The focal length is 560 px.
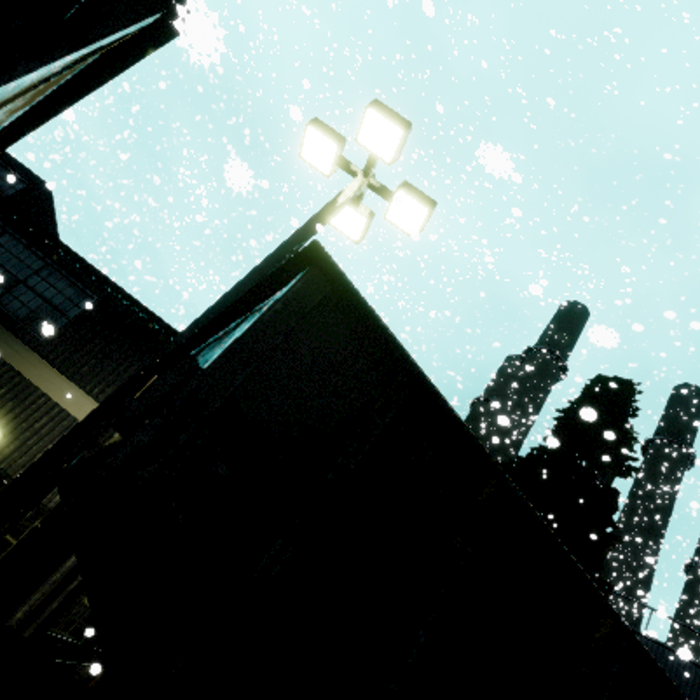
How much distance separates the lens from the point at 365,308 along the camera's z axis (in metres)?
2.58

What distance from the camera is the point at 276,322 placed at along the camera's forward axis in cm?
239

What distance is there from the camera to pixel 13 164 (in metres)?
16.9

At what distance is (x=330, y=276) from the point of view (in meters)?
2.56

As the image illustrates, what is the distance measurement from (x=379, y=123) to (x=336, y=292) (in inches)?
256

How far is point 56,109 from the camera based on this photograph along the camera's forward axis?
9.65ft

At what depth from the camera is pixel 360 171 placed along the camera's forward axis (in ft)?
30.3

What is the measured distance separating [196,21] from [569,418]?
21.6 meters

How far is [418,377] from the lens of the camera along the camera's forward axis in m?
2.68

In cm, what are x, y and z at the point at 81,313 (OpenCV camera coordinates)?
(-567, -75, 1171)

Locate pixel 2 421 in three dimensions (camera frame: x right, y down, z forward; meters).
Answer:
(-6.48, 1.36, 10.17)

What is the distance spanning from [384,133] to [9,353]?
830 centimetres

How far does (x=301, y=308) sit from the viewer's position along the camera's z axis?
248 centimetres

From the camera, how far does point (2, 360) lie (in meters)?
10.8

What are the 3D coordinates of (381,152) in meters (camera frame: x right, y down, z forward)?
(0.48, -2.94, 8.67)
